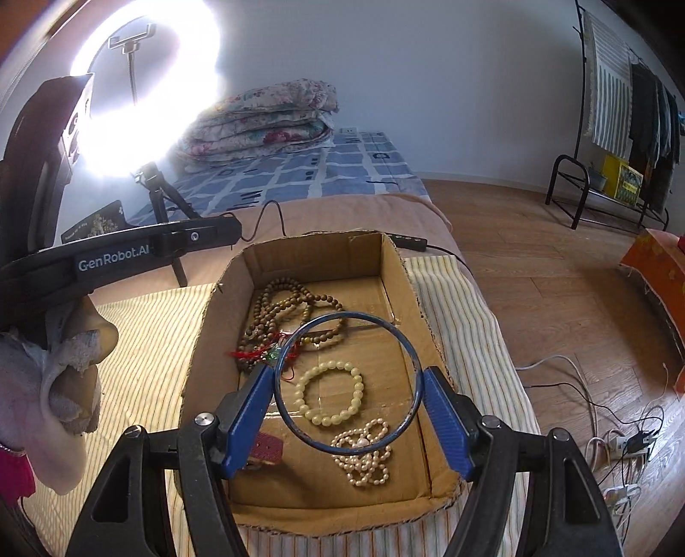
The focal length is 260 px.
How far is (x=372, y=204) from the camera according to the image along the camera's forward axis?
0.481 metres

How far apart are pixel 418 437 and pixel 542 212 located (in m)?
1.611

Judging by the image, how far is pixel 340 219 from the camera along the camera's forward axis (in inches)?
17.50

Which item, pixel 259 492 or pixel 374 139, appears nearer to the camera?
pixel 259 492

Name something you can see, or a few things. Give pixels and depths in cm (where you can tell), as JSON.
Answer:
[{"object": "thin blue metal bangle", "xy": [300, 332]}, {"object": "open brown cardboard box", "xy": [394, 261], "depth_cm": 25.0}, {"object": "black tripod", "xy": [158, 199], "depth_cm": 30.2}, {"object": "yellow striped cloth", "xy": [141, 343], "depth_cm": 26.9}]

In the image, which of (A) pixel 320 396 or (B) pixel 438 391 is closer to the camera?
(B) pixel 438 391

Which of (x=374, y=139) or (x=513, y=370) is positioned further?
(x=374, y=139)

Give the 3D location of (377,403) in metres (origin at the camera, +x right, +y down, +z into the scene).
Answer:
(0.027, 0.086, 0.202)

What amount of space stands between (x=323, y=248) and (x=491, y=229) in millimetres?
1044

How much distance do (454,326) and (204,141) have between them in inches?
46.92

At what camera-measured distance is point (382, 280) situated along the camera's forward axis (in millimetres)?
298

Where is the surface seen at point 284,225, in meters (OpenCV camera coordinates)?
(-0.107, -0.128, 0.446)

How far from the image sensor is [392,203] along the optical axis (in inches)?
18.89

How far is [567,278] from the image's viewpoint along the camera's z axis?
76.4 cm

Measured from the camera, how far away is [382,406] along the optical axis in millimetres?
199

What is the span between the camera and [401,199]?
496 millimetres

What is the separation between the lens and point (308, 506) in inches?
5.71

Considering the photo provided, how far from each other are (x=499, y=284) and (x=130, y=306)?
3.186 ft
